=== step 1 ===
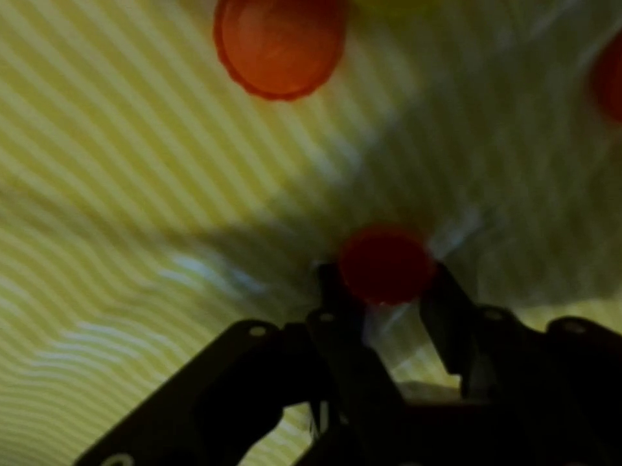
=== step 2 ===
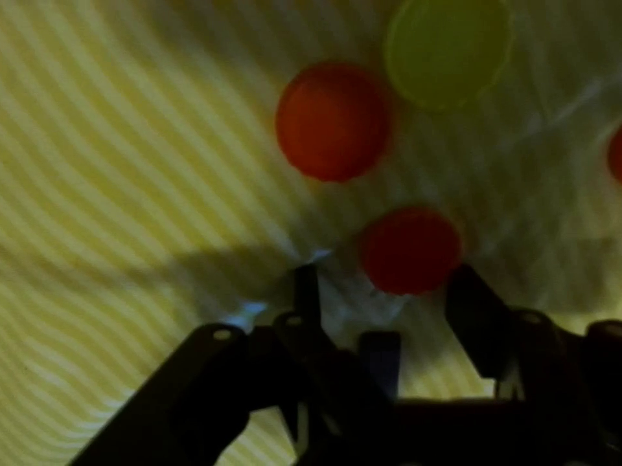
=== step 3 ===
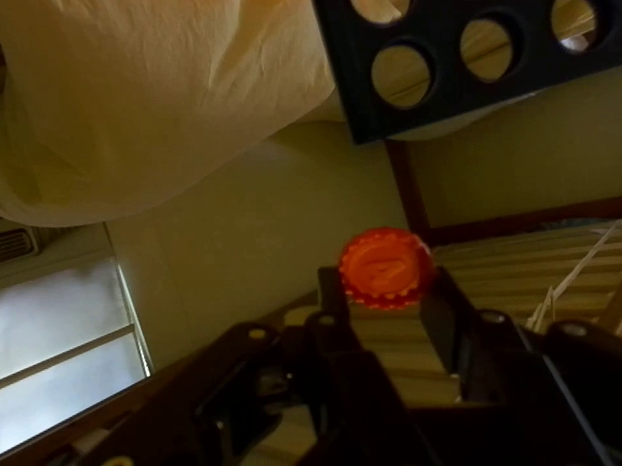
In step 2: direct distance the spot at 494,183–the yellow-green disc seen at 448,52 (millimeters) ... 42
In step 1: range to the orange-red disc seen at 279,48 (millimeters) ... 118
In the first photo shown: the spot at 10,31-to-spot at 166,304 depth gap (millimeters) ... 51
